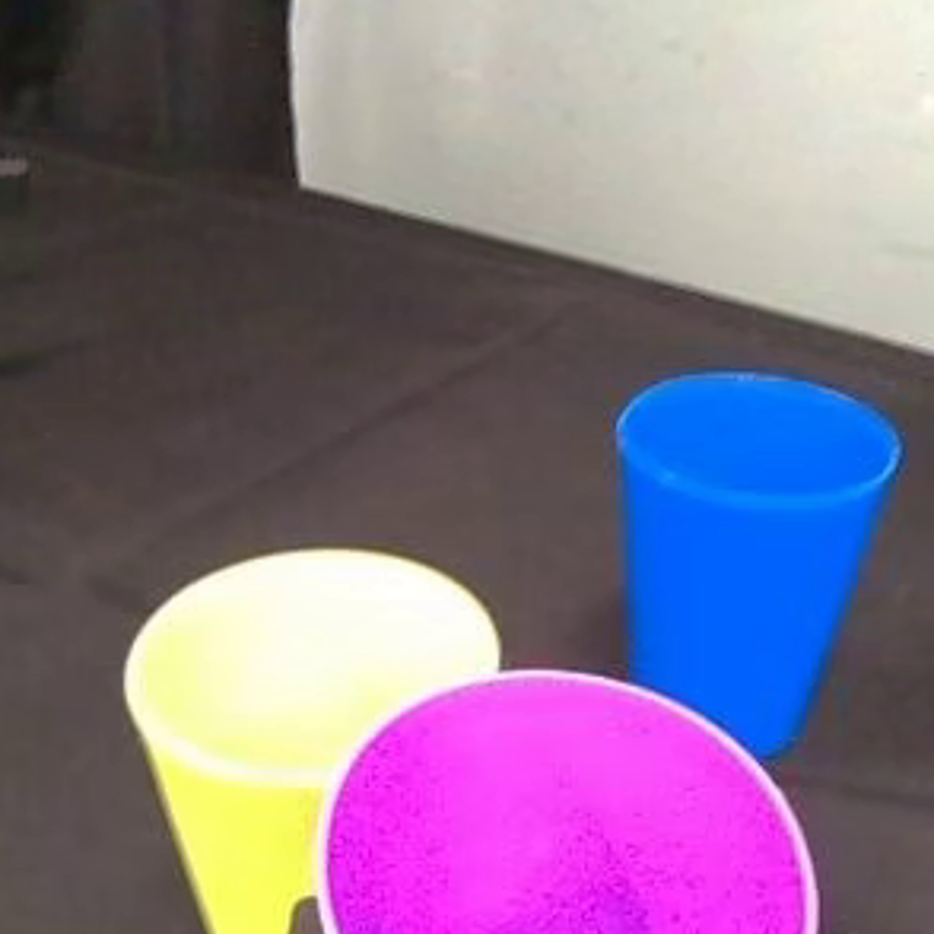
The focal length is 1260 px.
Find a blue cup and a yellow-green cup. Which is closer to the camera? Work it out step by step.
Blue cup: pixel (710, 525), depth: about 27.1 cm
Yellow-green cup: pixel (277, 659), depth: about 24.4 cm
Comparison: 24.4 < 27.1
Closer to the camera: yellow-green cup
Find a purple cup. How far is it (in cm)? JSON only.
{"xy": [567, 891], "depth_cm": 18.3}
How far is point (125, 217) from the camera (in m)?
0.679
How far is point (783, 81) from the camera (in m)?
0.786
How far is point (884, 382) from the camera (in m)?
0.506
